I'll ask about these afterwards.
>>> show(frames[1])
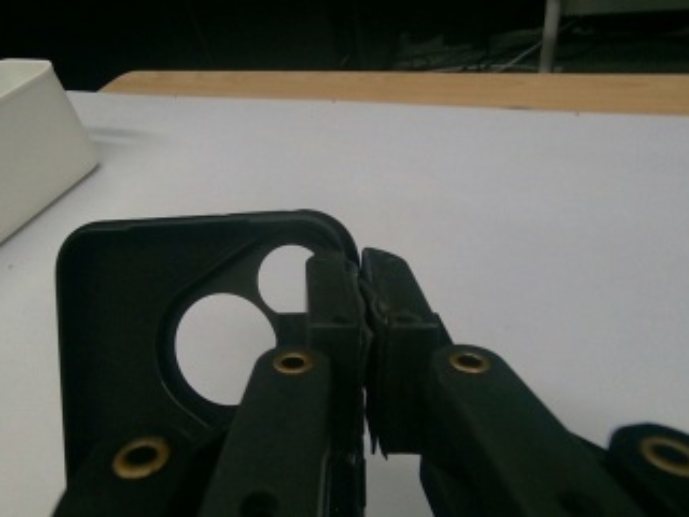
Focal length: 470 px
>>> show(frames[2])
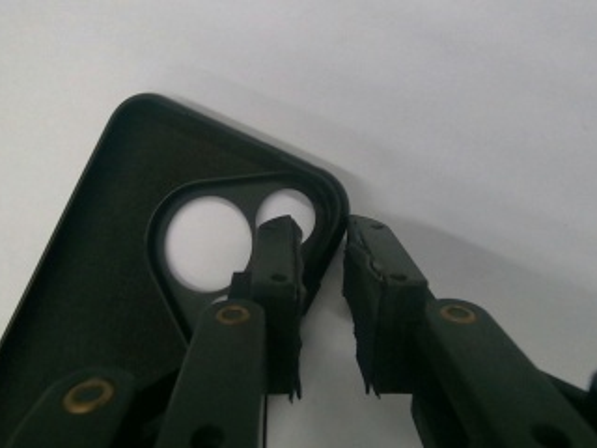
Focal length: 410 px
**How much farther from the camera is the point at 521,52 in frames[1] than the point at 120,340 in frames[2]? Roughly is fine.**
69 inches

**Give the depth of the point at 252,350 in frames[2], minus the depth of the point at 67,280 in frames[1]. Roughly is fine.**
-2 inches

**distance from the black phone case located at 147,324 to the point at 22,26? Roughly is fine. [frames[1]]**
47 inches

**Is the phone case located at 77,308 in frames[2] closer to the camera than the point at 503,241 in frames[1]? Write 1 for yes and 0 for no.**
1

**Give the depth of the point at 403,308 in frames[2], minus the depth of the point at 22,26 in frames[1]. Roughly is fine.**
-36 inches

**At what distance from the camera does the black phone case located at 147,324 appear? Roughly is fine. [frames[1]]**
5 inches

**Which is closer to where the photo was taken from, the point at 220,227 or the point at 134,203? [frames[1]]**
The point at 220,227

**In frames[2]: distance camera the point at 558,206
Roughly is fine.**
4 inches

